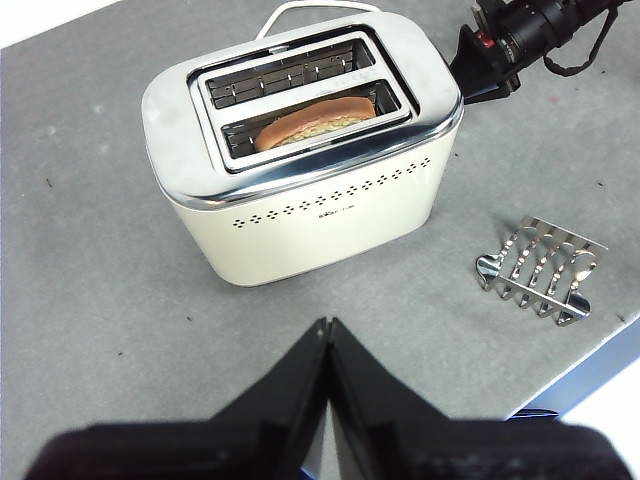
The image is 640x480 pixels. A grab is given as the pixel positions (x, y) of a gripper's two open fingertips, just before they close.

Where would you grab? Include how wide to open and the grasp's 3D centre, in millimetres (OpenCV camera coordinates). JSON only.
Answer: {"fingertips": [[555, 273], [580, 232]], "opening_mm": 55, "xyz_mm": [232, 12, 441]}

